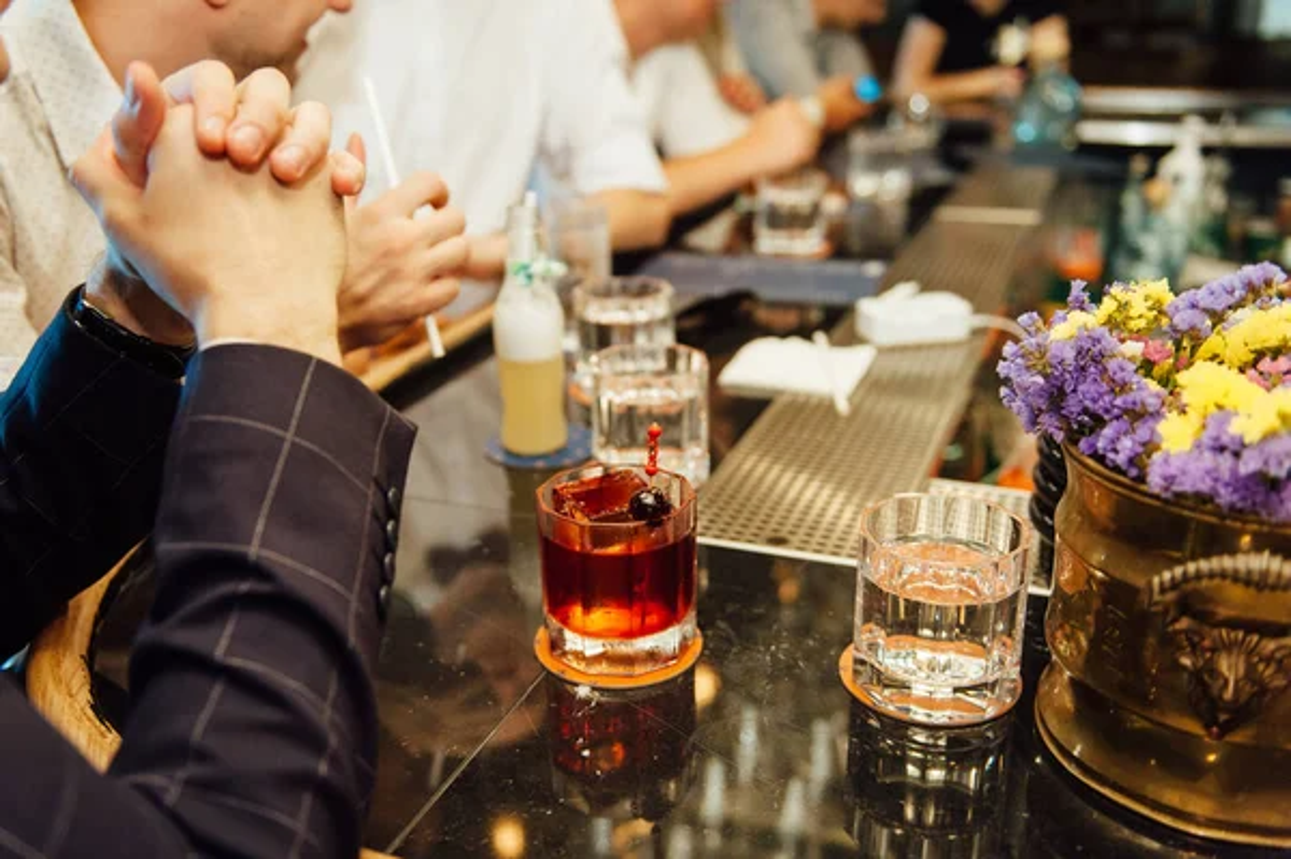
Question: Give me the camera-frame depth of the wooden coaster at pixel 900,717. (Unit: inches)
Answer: 31.2 in

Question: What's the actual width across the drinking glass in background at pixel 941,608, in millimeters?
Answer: 74 mm

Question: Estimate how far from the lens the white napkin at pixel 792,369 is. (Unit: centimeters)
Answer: 117.6 cm

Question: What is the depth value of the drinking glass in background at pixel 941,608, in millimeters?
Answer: 779 mm

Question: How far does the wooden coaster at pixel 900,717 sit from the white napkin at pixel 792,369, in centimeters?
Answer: 41.8 cm

